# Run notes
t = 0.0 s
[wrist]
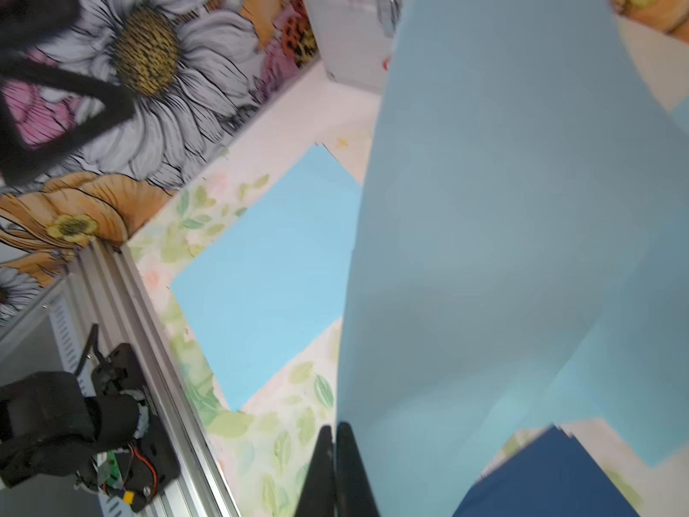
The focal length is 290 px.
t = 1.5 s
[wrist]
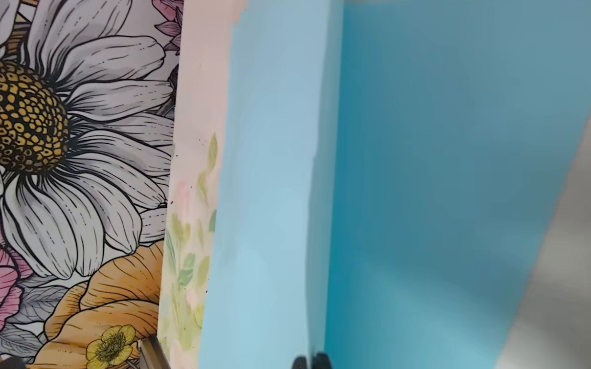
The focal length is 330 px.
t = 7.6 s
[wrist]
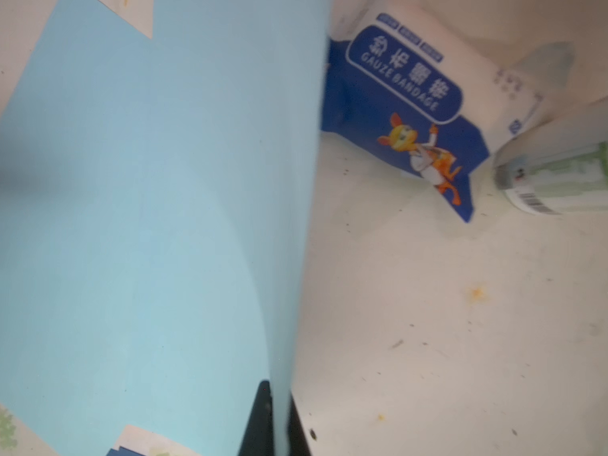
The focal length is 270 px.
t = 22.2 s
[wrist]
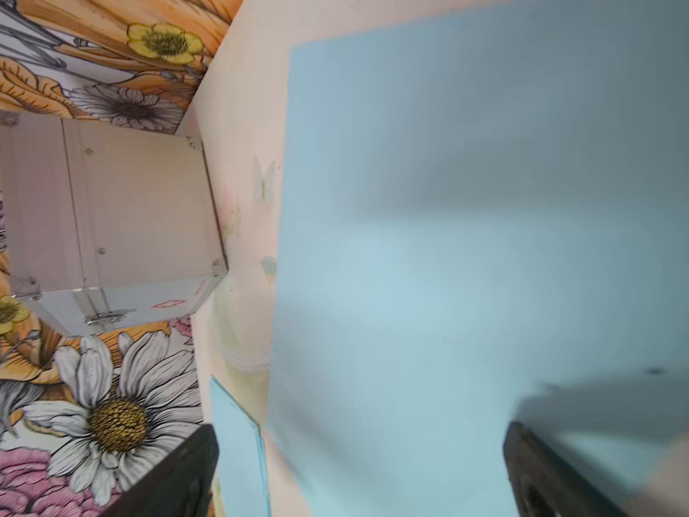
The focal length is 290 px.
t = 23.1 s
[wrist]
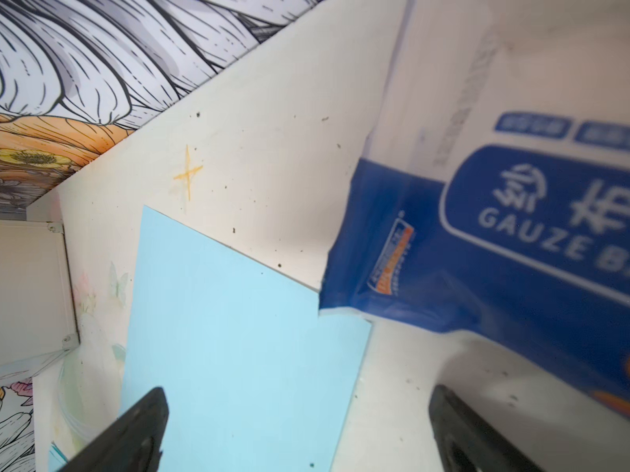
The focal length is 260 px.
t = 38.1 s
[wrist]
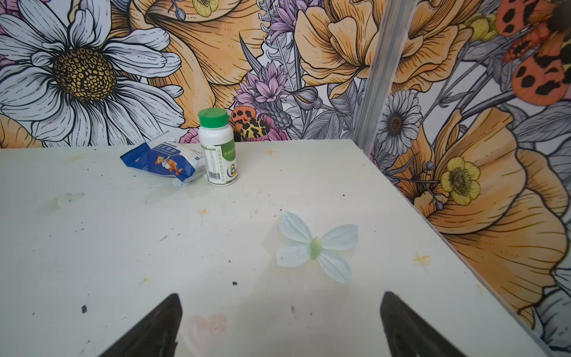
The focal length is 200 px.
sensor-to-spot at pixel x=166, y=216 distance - 27.6cm.
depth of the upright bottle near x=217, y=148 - 29.0cm.
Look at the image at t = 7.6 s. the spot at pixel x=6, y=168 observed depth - 19.6cm.
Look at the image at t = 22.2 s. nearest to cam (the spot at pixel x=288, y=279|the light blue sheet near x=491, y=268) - The light blue sheet near x=491, y=268.
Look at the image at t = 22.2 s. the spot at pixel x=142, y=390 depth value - 59.8cm.
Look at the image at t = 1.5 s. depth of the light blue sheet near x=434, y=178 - 12.6cm.
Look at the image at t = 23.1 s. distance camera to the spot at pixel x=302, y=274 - 14.1cm.
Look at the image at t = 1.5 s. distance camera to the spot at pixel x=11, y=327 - 38.3cm.
